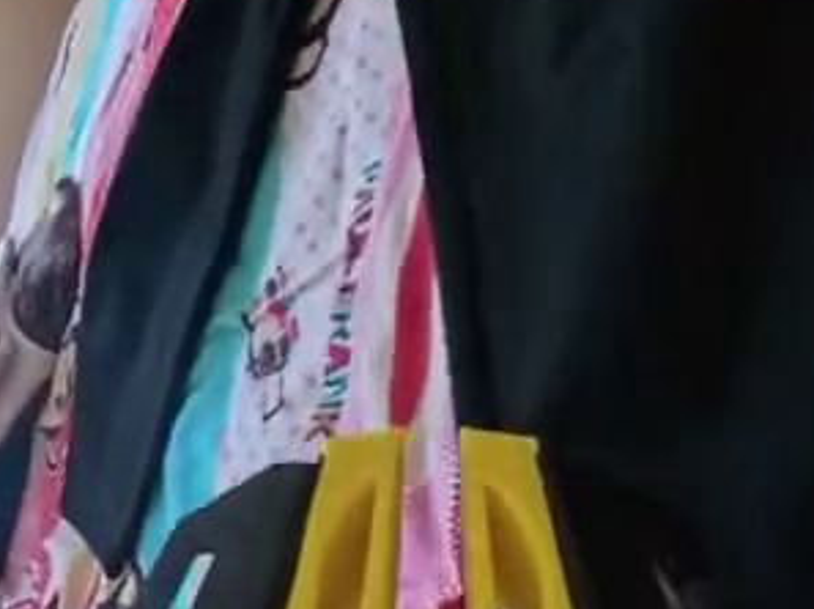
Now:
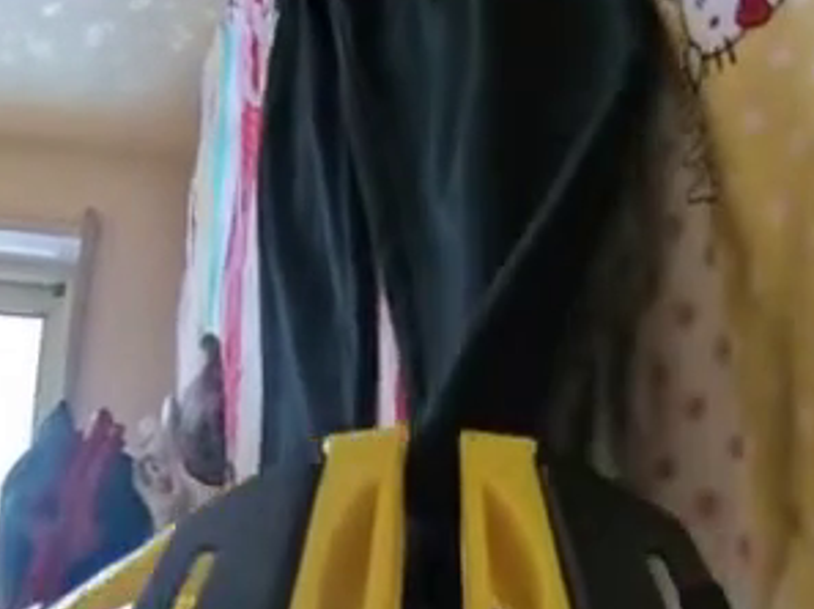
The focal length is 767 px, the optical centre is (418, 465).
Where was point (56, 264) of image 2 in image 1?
out of view
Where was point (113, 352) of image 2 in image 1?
out of view
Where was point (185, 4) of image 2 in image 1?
out of view
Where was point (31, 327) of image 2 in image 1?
out of view
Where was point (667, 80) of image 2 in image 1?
out of view
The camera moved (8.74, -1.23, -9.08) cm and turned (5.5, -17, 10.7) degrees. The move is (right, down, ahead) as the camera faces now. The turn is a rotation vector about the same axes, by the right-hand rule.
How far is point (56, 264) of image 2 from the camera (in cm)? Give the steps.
Match in image 1: out of view, so can't triangulate
Depth ≈ 177.5 cm
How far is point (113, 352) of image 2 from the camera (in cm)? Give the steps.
Match in image 1: out of view, so can't triangulate
Depth ≈ 168.6 cm
